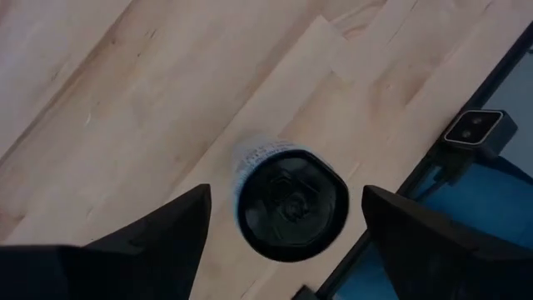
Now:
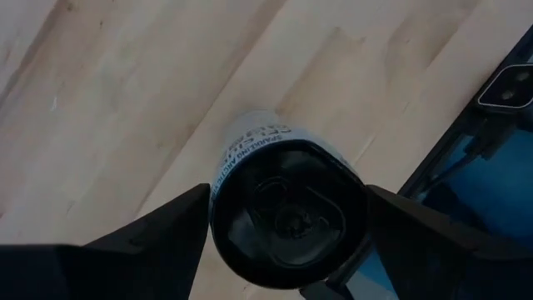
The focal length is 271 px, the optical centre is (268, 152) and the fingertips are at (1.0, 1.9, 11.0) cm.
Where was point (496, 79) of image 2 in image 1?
[458, 121]
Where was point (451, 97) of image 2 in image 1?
[423, 134]
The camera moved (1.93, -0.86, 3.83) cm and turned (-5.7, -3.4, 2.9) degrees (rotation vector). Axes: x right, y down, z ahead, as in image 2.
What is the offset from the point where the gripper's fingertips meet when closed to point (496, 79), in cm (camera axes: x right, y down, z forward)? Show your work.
Same point in image 1: (458, 121)
Lens distortion: small
Without the rotation = (458, 121) rotated by (5.7, 3.4, -2.9) degrees = (484, 80)
Shift in x = 484 − 496 = -12 px
Pixels from centre = 484 − 268 = 216 px
Depth = (focal length × move right − pixels from centre × move ahead) / shift = (271 × 1.93 − 216 × 3.83) / (-12) = (523.03 − 827.28) / (-12) = -304.25 / (-12) = 25.4 cm
Right of the camera ≈ 21.8 cm
Down from the camera ≈ -6.9 cm
Offset = (right, down, depth) − fingertips = (21.8, -6.9, 25.4) − (1.0, 1.9, 11.0) = (20.8, -8.8, 14.4) cm
Between the fingers? no
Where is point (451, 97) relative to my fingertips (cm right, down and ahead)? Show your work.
Same point in image 1: (423, 134)
Lens distortion: small
Without the rotation = (423, 134) rotated by (5.7, 3.4, -2.9) degrees = (446, 97)
Shift in x = 446 − 451 = -5 px, too small to triangulate
Depth ≈ 26.8 cm
Right of the camera ≈ 18.4 cm
Down from the camera ≈ -5.5 cm
Offset = (right, down, depth) − fingertips = (18.4, -5.5, 26.8) − (1.0, 1.9, 11.0) = (17.4, -7.4, 15.8) cm
Between the fingers? no
